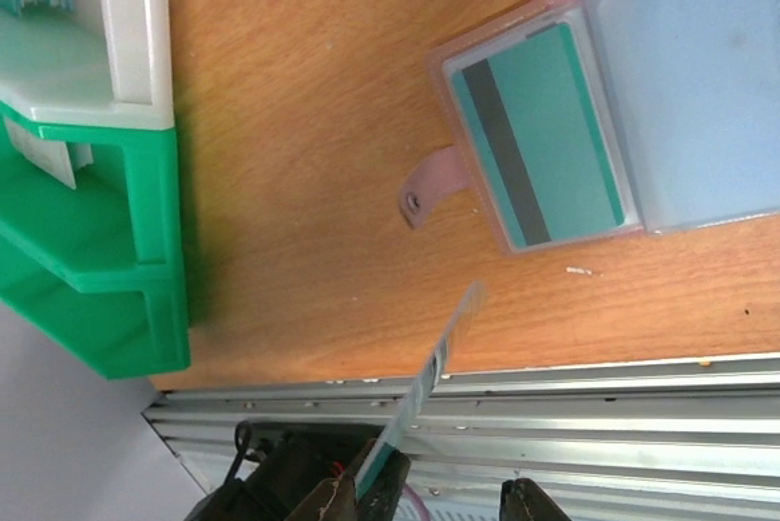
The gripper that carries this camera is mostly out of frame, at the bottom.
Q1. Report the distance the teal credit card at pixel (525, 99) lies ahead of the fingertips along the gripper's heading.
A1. 16.4 cm

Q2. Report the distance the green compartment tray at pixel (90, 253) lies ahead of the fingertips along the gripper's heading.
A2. 27.3 cm

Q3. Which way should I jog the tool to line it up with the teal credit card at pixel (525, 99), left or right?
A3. right

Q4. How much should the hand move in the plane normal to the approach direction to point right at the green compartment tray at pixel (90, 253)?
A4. 23.6 cm to the left, 4.6 cm down

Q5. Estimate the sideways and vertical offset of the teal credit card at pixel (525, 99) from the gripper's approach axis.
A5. 4.0 cm to the right, 5.9 cm up

